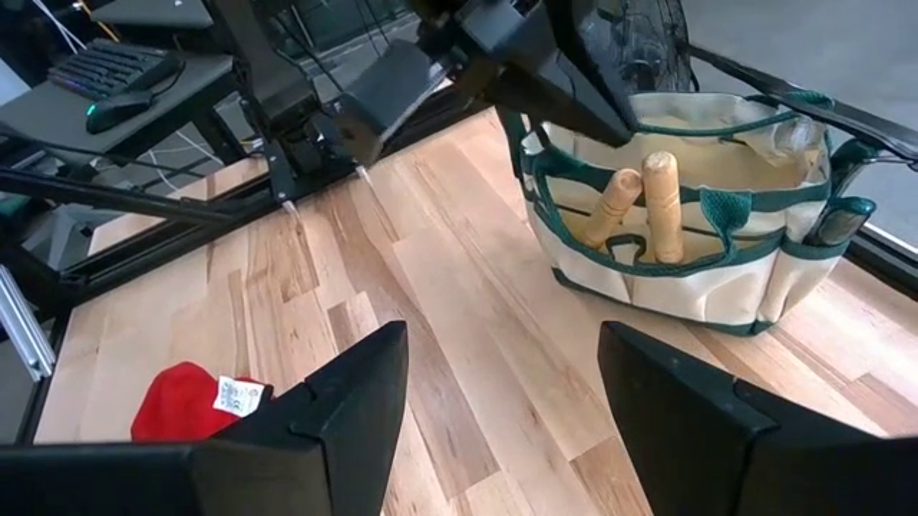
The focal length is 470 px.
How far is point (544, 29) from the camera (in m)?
0.185
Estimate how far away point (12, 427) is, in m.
0.476
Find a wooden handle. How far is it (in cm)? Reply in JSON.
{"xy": [661, 169], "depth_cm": 23.8}
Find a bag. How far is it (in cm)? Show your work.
Pixel: (748, 145)
Edge pixels: (663, 94), (688, 319)
Apparent size = √((688 - 663)² + (319 - 94)²) = 226 px
Actual size ≈ 16.4 cm
Depth = focal length × actual size / apparent size = 470 × 16.4 / 226 = 34.1 cm
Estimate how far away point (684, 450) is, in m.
0.073
